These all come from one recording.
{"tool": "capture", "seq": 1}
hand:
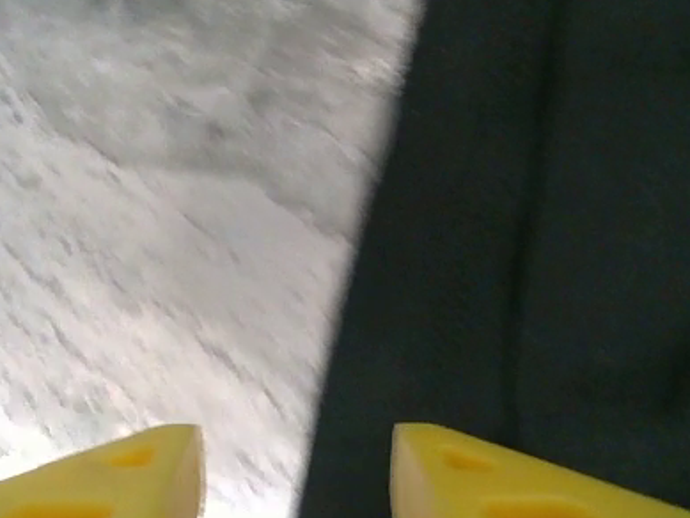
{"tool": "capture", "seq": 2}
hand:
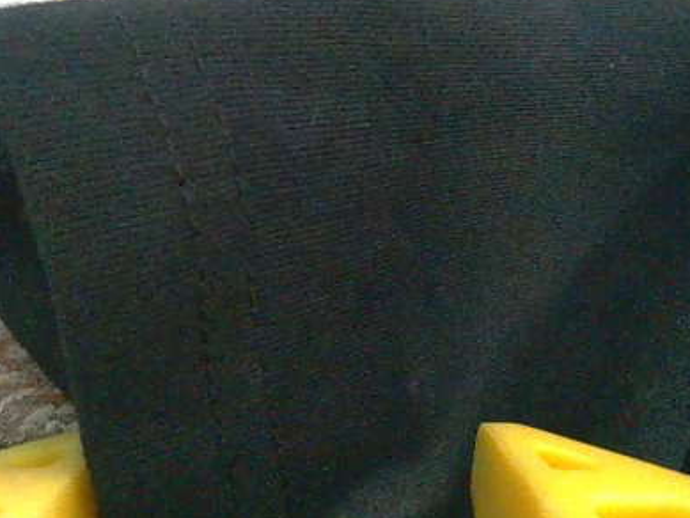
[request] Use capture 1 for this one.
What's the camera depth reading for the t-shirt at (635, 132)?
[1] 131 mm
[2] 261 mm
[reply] [1]
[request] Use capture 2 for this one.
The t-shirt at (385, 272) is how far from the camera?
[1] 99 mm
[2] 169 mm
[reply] [1]
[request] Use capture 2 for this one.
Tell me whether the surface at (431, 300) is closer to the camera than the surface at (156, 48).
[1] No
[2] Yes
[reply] [1]
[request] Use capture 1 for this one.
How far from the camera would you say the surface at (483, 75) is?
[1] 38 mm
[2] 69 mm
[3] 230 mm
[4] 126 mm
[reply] [4]
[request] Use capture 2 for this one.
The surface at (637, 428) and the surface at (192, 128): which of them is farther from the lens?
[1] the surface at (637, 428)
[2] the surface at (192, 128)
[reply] [1]
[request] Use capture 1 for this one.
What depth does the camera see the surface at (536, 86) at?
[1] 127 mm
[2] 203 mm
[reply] [1]
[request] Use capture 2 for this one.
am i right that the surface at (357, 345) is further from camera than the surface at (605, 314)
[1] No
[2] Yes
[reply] [1]
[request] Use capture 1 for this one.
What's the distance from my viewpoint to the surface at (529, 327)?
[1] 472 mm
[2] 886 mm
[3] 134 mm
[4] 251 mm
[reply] [3]
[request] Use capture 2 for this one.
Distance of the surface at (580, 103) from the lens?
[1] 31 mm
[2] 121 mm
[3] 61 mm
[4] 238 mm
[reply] [2]
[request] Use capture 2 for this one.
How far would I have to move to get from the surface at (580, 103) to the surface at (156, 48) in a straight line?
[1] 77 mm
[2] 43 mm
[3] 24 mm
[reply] [1]
